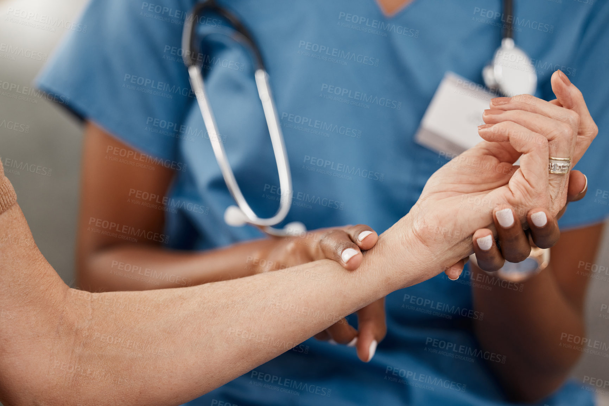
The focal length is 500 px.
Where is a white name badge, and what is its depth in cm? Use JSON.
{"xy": [454, 115], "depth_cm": 39.9}
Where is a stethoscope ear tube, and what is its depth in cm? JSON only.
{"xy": [215, 140], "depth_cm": 41.3}
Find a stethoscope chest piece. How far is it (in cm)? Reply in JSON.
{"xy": [510, 70], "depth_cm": 39.0}
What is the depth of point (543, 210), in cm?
28.7
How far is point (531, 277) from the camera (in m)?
0.381
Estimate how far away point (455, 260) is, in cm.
31.0
